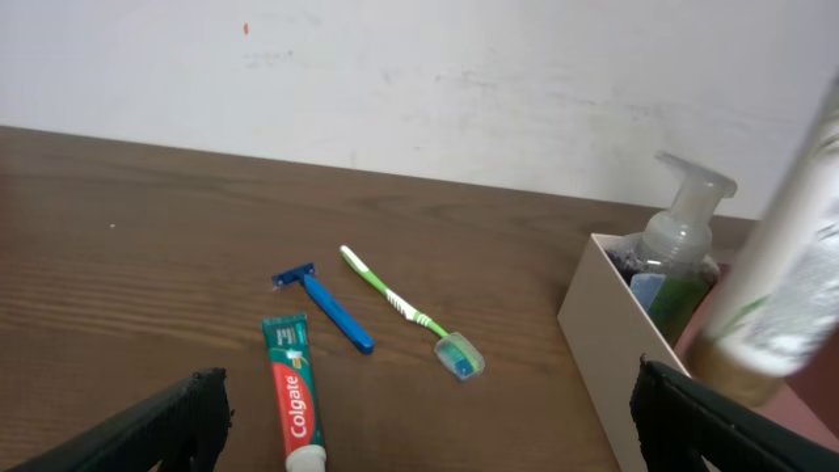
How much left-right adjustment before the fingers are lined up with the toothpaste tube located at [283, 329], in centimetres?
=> 10.4 to the left
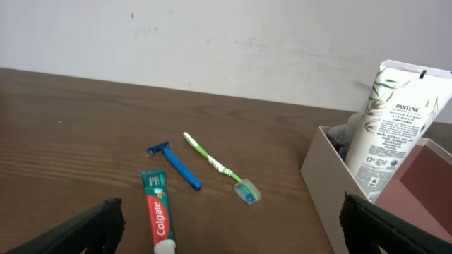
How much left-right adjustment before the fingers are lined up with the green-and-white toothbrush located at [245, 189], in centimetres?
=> 2.4 to the right
